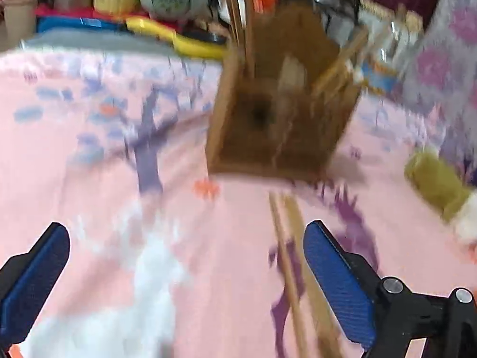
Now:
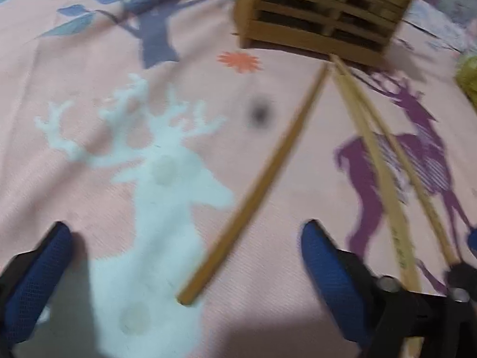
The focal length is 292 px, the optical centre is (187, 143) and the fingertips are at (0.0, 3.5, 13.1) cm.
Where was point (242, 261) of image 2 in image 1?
[199, 318]
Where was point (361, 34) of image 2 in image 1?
[303, 160]
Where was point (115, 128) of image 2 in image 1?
[122, 235]
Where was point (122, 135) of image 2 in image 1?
[127, 239]
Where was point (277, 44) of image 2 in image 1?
[237, 171]
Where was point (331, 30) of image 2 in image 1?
[277, 161]
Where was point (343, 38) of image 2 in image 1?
[288, 164]
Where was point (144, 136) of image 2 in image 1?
[140, 241]
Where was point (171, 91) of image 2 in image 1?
[157, 213]
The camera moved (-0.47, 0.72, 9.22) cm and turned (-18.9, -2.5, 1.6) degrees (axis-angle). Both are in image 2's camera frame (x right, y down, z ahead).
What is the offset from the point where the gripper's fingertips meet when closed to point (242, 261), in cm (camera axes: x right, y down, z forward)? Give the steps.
Match in image 1: (199, 318)
Lens distortion: too large to triangulate
Depth: about 11.8 cm
Right of the camera: about 2.4 cm
Down from the camera: about 5.1 cm
From the fingertips = (right, down, depth) - fingertips = (2.4, 5.1, 11.8) - (0.0, 3.5, 13.1) = (2.4, 1.6, -1.3) cm
Between the fingers? maybe
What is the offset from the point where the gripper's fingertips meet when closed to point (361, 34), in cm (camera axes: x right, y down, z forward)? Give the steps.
Match in image 1: (303, 160)
Lens distortion: too large to triangulate
Depth: about 20.3 cm
Right of the camera: about 14.7 cm
Down from the camera: about -9.2 cm
From the fingertips = (right, down, depth) - fingertips = (14.7, -9.2, 20.3) - (0.0, 3.5, 13.1) = (14.7, -12.7, 7.2) cm
Between the fingers? no
